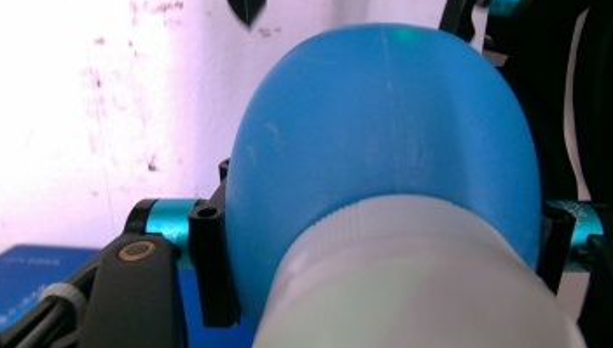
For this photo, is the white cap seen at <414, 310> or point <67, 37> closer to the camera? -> the white cap seen at <414, 310>
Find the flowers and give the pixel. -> no flowers visible
